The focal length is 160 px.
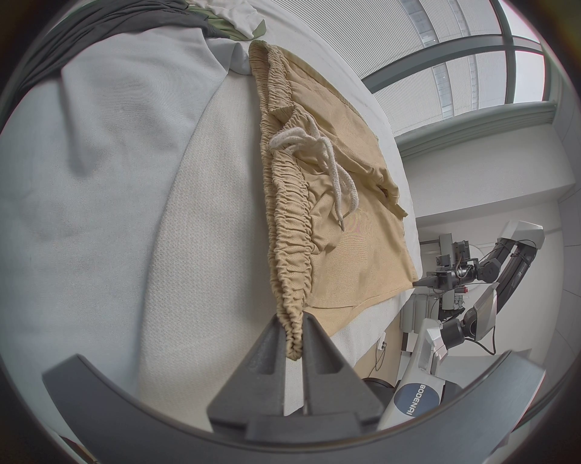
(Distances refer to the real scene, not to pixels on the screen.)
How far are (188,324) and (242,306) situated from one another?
3.8cm

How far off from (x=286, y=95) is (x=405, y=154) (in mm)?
2087

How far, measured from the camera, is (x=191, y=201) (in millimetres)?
91

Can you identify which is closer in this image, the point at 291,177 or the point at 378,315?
the point at 291,177

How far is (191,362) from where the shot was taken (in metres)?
0.069

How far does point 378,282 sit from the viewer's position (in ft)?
0.821

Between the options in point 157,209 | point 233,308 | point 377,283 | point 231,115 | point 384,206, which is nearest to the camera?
point 157,209

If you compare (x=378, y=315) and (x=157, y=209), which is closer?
(x=157, y=209)

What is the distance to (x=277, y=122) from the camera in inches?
4.90

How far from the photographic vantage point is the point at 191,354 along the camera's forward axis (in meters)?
0.071

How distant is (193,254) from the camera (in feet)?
0.286

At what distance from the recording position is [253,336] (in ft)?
0.331

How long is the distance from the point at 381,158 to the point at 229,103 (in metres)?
0.427

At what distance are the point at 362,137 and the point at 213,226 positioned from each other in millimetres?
381

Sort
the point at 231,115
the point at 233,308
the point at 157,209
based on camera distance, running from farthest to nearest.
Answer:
the point at 231,115, the point at 233,308, the point at 157,209

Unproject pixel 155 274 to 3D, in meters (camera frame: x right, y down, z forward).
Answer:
(-0.075, 0.024, 0.069)

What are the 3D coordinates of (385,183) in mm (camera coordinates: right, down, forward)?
(192, -97, 278)

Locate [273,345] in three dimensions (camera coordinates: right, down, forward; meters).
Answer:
(-0.007, 0.051, 0.060)

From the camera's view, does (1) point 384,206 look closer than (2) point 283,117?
No

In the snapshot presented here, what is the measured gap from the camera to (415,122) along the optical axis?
1111 mm

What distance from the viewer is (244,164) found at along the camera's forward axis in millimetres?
121

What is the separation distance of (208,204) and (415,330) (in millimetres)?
2668

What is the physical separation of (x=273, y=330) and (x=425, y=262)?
2.783 m
